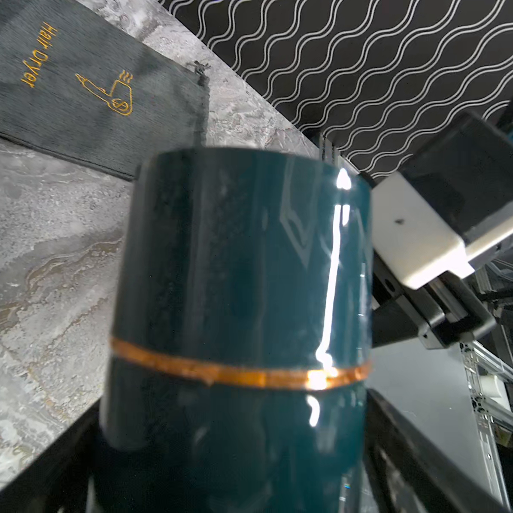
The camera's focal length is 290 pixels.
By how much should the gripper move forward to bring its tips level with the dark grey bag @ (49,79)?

About 279 mm along the axis.

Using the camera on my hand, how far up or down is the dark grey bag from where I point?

Go 95 mm up.

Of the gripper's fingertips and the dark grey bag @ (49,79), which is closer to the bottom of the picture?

The gripper's fingertips are closer to the bottom edge than the dark grey bag @ (49,79).

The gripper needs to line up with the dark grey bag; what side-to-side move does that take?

About 205 mm to the left.

